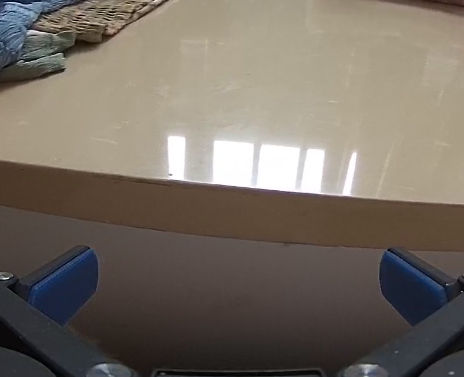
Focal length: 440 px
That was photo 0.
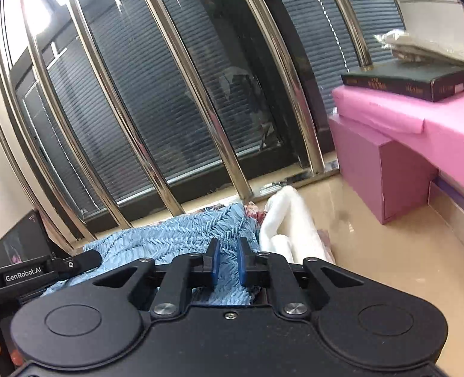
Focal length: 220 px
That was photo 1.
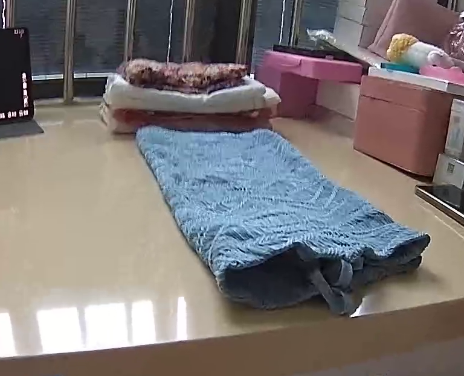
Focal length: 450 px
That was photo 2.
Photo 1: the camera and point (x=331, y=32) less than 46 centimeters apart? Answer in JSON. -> {"value": true}
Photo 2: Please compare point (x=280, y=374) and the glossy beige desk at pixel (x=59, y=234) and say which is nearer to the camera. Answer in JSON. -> {"value": "point (x=280, y=374)"}
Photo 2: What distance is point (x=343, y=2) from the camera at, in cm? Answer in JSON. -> {"value_cm": 100.0}
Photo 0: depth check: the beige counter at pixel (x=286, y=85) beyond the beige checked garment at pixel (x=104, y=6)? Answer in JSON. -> {"value": false}
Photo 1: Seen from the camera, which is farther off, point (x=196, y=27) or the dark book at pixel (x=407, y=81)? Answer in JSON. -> {"value": "point (x=196, y=27)"}
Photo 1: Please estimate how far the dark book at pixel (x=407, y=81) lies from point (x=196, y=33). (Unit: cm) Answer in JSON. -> {"value_cm": 28.7}
